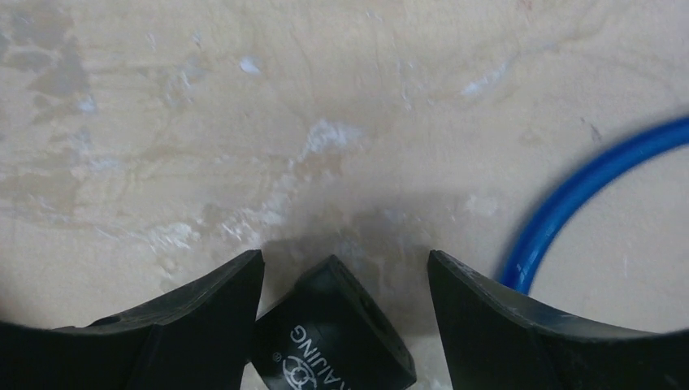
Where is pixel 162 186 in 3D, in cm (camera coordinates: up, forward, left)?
(0.6, 15.6, 8.4)

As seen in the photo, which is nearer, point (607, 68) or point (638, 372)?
point (638, 372)

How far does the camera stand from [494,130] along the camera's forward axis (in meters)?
0.150

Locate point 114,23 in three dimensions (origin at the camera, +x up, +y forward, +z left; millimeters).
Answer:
(78, 154, 105)

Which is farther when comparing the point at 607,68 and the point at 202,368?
the point at 607,68

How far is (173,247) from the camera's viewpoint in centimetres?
15.6

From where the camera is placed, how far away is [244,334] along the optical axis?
0.120 metres

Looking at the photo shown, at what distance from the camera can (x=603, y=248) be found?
149 millimetres

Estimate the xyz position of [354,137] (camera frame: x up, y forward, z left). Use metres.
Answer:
(0.027, 0.152, -0.002)

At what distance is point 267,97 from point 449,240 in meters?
0.100

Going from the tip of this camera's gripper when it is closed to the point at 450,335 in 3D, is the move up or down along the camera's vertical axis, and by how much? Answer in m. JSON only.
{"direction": "down", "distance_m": 0.020}

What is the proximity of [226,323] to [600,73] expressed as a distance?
0.173m

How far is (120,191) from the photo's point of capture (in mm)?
156

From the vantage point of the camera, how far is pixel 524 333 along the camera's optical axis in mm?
70

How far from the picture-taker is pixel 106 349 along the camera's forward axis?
0.052 metres

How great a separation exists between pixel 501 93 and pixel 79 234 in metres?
0.197

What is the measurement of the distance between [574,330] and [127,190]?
171 mm

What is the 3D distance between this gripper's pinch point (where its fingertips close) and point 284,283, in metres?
0.030

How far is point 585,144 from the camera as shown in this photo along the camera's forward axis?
0.148 meters

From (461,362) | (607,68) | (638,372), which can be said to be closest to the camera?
(638,372)

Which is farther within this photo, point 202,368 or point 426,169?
point 426,169

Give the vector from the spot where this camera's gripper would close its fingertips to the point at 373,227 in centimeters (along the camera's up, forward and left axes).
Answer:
(1.4, 0.5, -1.2)

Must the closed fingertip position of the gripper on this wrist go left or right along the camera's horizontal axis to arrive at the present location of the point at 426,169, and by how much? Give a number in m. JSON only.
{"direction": "right", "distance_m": 0.034}

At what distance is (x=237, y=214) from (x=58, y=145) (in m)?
0.088

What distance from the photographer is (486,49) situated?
0.149 m

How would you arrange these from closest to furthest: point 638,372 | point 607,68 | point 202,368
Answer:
1. point 638,372
2. point 202,368
3. point 607,68

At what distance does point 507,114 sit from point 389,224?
6.8 centimetres
